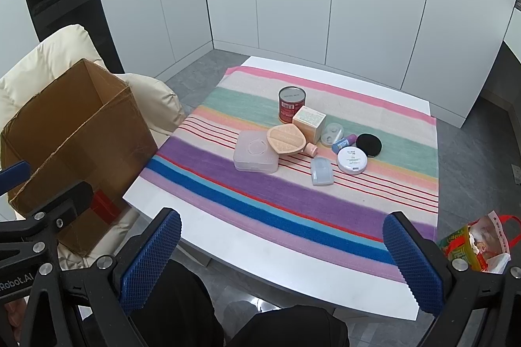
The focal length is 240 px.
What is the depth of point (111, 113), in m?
0.320
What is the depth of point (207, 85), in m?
1.415
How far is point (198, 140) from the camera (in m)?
0.483
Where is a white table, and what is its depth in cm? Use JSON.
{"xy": [271, 259], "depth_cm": 32.7}
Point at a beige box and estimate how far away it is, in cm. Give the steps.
Position in the image: (308, 123)
Endpoints: (293, 118), (322, 130)
Size in the image = √((322 − 293)² + (130 − 118)²) = 31 px
Actual size ≈ 6.0 cm
Distance = focal length × actual size / size in the image = 240 × 6.0 / 31 = 46.5 cm
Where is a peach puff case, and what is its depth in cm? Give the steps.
Position in the image: (284, 138)
Endpoints: (269, 144), (304, 135)
Size in the image = √((304 − 269)² + (144 − 135)²) = 36 px
Actual size ≈ 6.5 cm
Distance = focal length × actual size / size in the image = 240 × 6.5 / 36 = 43.3 cm
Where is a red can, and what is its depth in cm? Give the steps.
Position in the image: (291, 104)
Endpoints: (278, 104), (304, 104)
Size in the image = 304 − 278 = 26 px
Actual size ≈ 5.2 cm
Distance = focal length × actual size / size in the image = 240 × 5.2 / 26 = 48.0 cm
